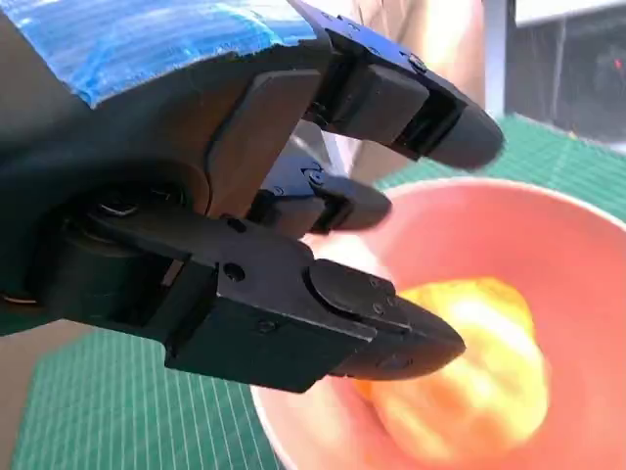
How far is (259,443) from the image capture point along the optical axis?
0.849ft

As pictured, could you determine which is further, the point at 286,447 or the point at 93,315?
the point at 286,447

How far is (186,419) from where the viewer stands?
28.9 cm

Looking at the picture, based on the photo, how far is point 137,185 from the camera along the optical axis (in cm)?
6.2

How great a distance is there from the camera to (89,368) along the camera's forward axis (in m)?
0.36

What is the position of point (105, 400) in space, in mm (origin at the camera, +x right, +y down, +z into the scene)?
(-176, 139, 324)

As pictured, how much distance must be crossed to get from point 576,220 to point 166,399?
311 millimetres

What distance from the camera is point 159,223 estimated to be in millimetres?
61

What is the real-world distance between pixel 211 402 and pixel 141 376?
82 mm

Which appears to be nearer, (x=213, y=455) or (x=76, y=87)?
(x=76, y=87)

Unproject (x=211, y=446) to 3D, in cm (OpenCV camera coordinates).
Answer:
(-7.0, 14.7, 26.7)

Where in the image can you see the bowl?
[548,244]

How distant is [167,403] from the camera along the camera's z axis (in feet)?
1.00

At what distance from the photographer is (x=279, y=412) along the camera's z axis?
0.18 metres

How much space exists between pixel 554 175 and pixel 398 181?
5.84 inches

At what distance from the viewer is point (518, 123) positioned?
0.43 meters

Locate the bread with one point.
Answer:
(470,381)

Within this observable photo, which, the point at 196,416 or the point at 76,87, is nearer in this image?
the point at 76,87

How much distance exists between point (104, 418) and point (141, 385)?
0.04 meters
